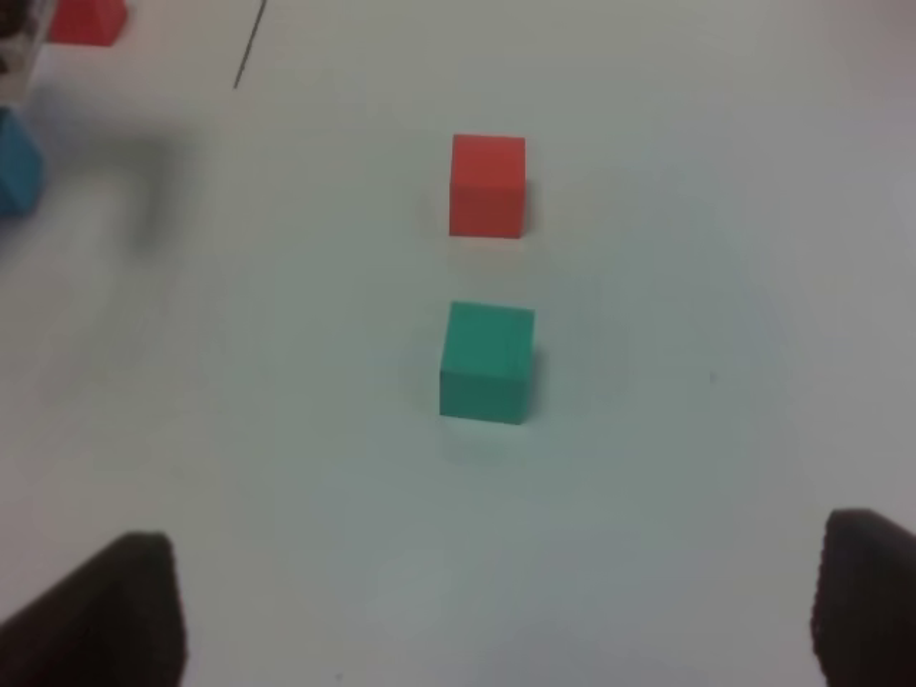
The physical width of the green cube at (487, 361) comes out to 4cm.
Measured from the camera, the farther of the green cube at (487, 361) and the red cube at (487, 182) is the red cube.
